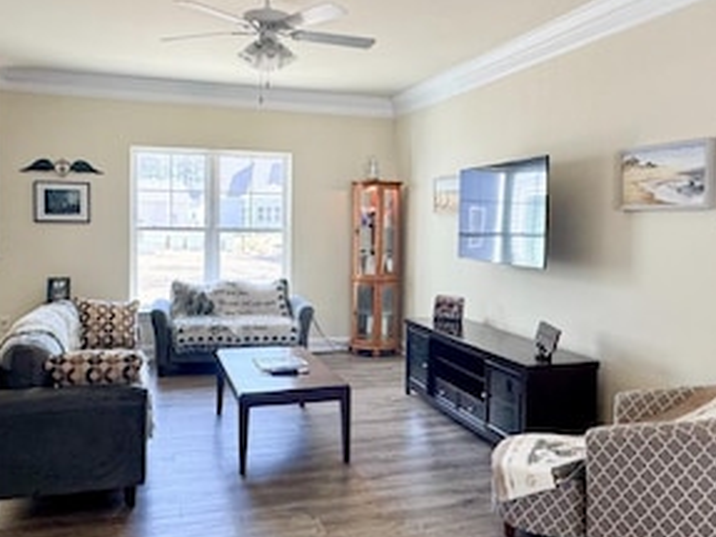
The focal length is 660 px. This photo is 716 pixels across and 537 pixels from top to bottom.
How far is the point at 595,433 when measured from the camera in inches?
111

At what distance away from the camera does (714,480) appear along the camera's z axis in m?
2.56

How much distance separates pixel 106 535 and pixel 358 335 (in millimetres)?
4318

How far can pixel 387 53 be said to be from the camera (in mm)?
5356

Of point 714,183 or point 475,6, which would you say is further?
point 475,6

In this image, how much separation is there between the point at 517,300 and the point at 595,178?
1313mm

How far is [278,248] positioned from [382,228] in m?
1.21

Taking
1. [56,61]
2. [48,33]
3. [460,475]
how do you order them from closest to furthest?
[460,475] < [48,33] < [56,61]

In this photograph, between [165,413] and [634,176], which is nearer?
[634,176]

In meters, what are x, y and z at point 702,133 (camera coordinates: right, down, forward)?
(1.76, -0.69, 3.33)

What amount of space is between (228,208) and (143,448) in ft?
13.6

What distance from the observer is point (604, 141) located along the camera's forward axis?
4071 mm

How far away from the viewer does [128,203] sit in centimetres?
681

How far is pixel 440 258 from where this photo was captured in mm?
6545

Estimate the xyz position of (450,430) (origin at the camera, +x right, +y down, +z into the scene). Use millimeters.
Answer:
(659, 1139, 4689)

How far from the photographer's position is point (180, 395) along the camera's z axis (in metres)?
5.59

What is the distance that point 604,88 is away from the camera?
407 cm

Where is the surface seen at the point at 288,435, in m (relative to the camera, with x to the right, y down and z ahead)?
(-0.47, 1.14, 4.57)

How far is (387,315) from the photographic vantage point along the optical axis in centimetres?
726

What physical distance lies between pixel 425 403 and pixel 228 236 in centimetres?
306

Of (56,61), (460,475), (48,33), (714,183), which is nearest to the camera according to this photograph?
(714,183)

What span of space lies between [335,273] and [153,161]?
229 cm
